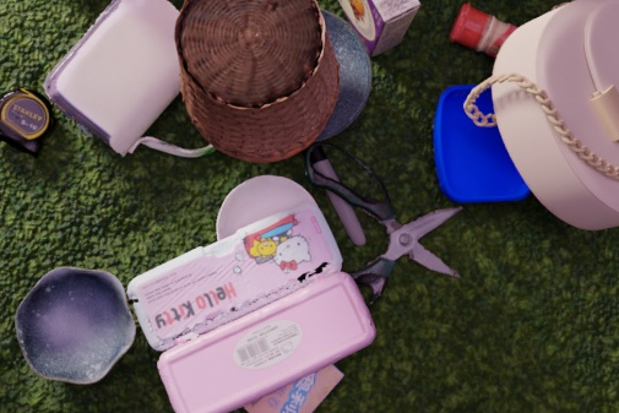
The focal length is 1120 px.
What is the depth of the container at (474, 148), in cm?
111.2
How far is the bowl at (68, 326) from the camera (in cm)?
106.6
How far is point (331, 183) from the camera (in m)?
1.115
